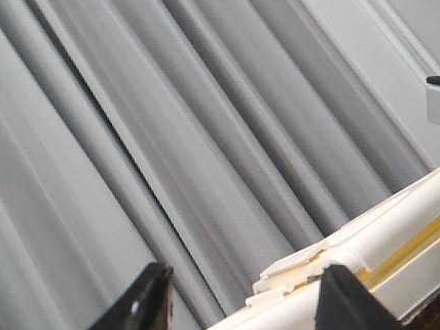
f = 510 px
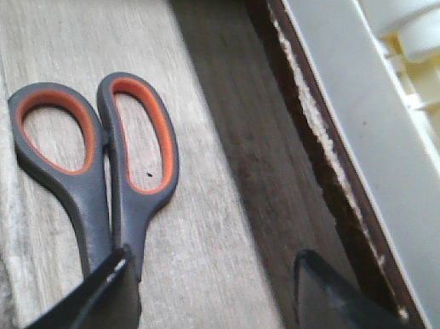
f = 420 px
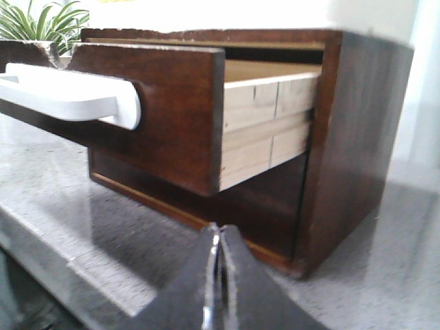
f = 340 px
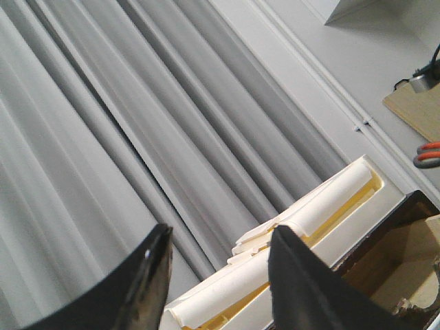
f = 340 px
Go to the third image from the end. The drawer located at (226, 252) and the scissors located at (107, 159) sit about 3.0 inches from each other.
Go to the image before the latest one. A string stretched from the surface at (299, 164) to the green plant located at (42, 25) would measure 41.0 inches.
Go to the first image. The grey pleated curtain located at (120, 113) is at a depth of 37.6 inches.
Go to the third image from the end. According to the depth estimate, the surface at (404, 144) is 5.5 inches from the camera.
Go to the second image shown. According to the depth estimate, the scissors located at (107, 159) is 7.9 inches from the camera.
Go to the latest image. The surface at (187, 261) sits 34.0 inches from the camera.
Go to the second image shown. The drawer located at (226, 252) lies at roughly 8.3 inches from the camera.
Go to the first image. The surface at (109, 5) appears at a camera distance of 40.4 inches.
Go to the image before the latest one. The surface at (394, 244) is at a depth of 14.7 inches.
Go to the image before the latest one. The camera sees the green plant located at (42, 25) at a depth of 40.2 inches.
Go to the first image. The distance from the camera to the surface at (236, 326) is 14.4 inches.
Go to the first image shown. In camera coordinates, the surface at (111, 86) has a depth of 38.9 inches.
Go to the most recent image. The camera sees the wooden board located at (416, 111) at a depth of 50.6 inches.
